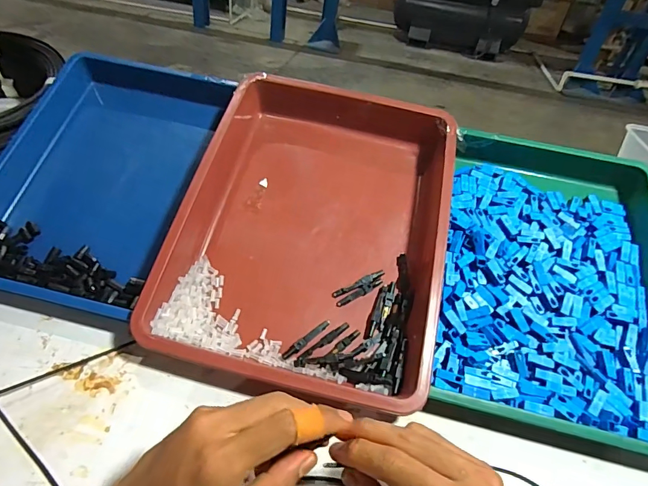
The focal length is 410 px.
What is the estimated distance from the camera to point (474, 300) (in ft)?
1.393

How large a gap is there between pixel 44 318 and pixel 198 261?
15.6 cm

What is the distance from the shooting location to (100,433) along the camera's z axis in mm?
323

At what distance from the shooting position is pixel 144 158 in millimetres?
500

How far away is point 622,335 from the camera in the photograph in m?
0.422

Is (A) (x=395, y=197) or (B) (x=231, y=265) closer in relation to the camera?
(B) (x=231, y=265)

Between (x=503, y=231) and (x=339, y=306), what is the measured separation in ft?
0.649

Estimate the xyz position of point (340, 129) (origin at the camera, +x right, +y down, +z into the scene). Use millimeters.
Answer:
(21, -147, 532)

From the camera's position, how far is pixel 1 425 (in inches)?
12.25

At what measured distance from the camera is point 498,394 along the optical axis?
1.233ft

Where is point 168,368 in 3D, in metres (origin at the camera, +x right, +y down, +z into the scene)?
(-0.145, 0.116, 0.375)

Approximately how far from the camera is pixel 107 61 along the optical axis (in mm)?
544

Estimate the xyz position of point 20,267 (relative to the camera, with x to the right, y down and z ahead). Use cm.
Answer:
(-31.7, 2.6, 41.4)

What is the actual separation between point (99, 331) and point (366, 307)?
26.5 centimetres

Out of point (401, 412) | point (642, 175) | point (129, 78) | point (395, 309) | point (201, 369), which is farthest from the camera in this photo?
point (129, 78)

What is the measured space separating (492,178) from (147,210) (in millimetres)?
410

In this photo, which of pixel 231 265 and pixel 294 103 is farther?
pixel 294 103

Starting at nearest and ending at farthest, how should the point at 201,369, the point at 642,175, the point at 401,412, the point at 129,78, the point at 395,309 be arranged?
the point at 401,412 < the point at 201,369 < the point at 395,309 < the point at 642,175 < the point at 129,78

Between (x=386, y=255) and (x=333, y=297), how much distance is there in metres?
0.079

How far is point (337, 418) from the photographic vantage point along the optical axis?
0.795ft

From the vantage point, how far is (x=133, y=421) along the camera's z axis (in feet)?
1.104

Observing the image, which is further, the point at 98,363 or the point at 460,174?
the point at 460,174

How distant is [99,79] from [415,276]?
1.611ft
